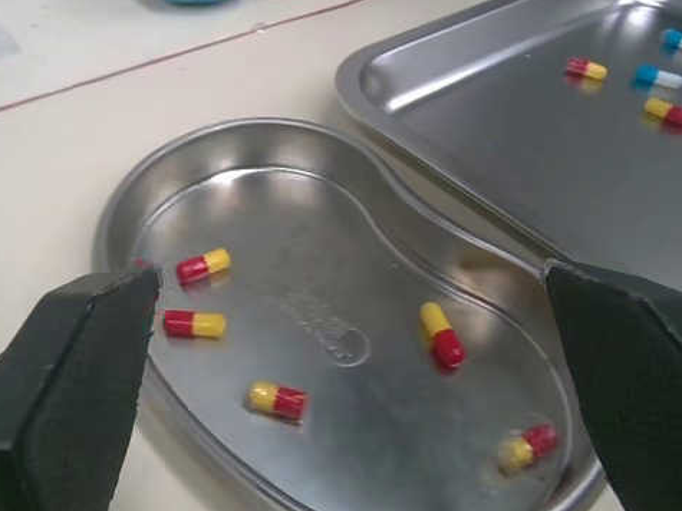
What's the camera's distance to point (x=135, y=63)? Report lengths in cm. No need to be exact. Tell me briefly.
Along the camera's viewing axis, point (x=135, y=63) is 29 cm out.
distance camera point (x=440, y=68)
Report lengths in cm. No need to be exact. Tell me briefly.
Point (x=440, y=68) appears at a camera distance of 30 cm.
How far back from the lens is point (x=50, y=201)? Report lengths in cm. No need to be exact. Tell me briefly.
The depth at point (x=50, y=201) is 22 cm.
If I'm looking through this camera, how far away is point (x=286, y=151)? Report lengths in cm. No need to be exact. Tell me briefly.
The range from the camera to point (x=286, y=151) is 23 cm.
Estimate how far from the lens point (x=145, y=254) is. Report lengths in cm. No need to be exact. Tell me briefly.
The distance between the lens and point (x=145, y=254) is 20 cm.
Which one is more in the foreground, point (x=504, y=105) or point (x=267, y=429)? Answer in a sentence.
Checking point (x=504, y=105) against point (x=267, y=429), the one with less depth is point (x=267, y=429).
